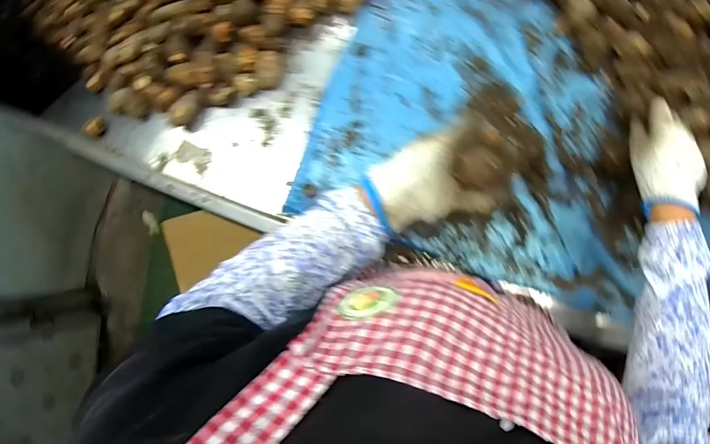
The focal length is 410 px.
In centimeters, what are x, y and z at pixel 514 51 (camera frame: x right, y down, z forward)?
(21.3, -23.8, 49.4)

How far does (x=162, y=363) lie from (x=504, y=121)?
47.8cm

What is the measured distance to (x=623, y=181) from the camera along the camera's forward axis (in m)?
0.459

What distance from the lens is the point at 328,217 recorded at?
0.384 meters

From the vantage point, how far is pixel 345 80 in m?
0.555

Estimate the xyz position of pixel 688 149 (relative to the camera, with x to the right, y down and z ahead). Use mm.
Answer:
(344, -76, 313)

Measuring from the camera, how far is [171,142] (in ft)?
1.960

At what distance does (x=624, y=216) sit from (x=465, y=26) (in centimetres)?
34.8

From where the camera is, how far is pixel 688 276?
0.276m

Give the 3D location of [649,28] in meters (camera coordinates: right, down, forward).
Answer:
(0.391, -0.269, 0.400)

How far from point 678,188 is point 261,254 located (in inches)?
16.48

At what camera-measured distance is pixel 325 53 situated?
22.19 inches

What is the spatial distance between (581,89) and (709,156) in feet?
0.672

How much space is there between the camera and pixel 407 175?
377mm

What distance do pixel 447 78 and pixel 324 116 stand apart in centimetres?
18.0

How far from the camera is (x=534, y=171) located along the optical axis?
48.5 centimetres

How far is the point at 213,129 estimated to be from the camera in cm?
60.8

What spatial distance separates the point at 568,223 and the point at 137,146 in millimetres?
692
